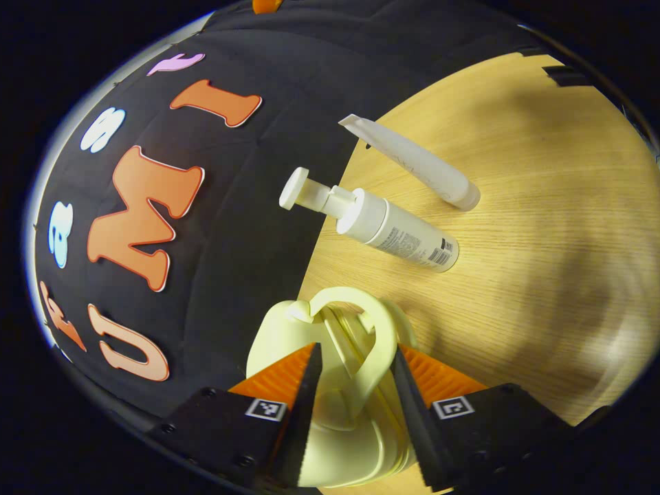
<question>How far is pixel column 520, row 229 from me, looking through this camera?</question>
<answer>16.2cm</answer>
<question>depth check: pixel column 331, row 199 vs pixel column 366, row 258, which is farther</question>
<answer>pixel column 366, row 258</answer>
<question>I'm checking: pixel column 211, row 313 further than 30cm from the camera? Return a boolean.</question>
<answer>true</answer>
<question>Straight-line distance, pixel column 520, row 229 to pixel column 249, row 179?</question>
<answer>63.4cm</answer>
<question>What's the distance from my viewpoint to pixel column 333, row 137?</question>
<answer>68.1cm</answer>
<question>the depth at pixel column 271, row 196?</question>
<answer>62.6cm</answer>
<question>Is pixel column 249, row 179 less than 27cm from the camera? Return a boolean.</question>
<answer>false</answer>
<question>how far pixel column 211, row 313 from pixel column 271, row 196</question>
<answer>44.0cm</answer>
